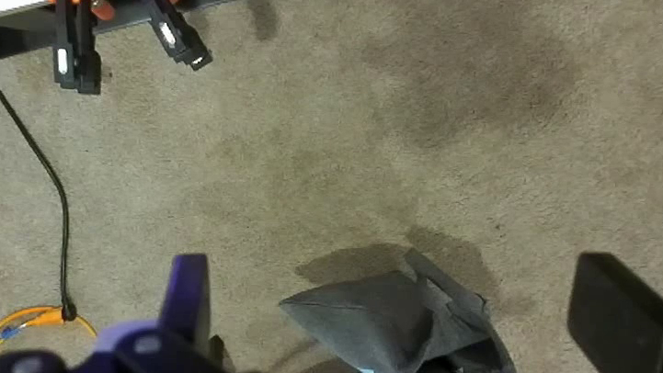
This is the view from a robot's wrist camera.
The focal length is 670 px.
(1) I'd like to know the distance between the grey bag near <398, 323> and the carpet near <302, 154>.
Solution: It's about 0.526m.
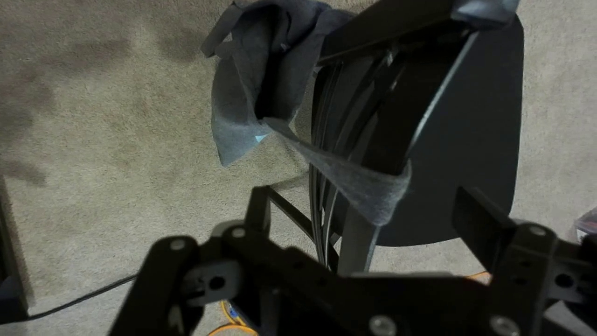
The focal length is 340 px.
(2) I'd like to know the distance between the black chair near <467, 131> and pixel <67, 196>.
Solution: It's about 0.993m.
